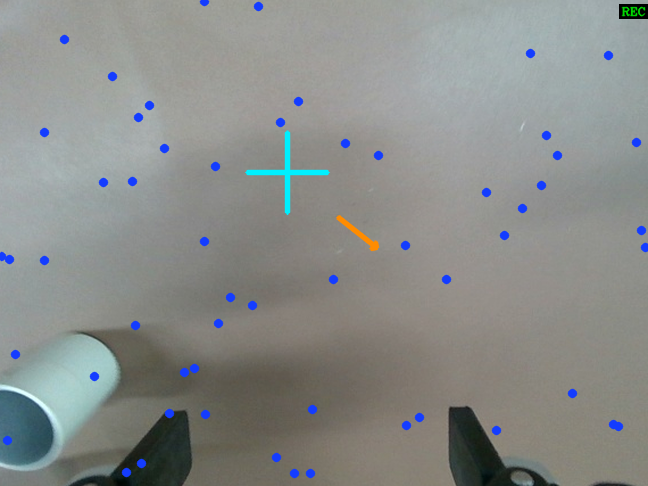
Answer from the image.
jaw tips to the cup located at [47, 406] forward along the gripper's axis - 168mm
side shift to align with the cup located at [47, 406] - left 223mm
